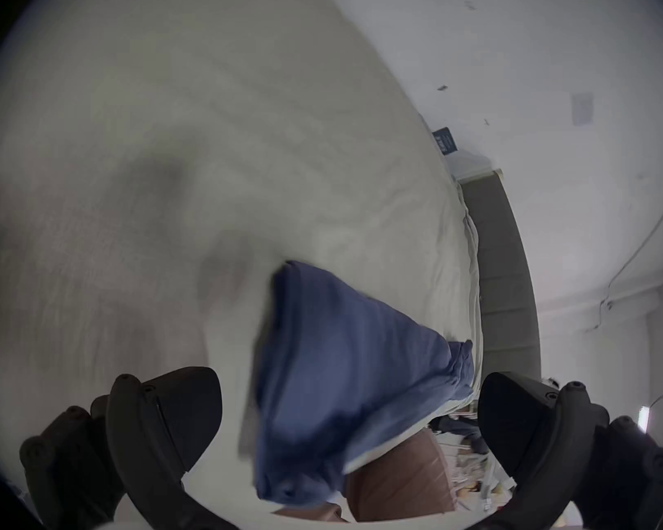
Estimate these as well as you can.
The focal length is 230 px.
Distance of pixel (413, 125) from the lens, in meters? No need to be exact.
Roughly 0.61 m from the viewpoint.
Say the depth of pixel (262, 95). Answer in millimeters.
I'd estimate 159 mm.
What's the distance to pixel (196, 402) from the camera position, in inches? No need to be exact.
The camera is 2 in from pixel (196, 402).
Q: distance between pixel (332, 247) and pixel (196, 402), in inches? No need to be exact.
I get 6 in.
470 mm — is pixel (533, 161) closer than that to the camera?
No
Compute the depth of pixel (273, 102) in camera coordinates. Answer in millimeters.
I'd say 168 mm.
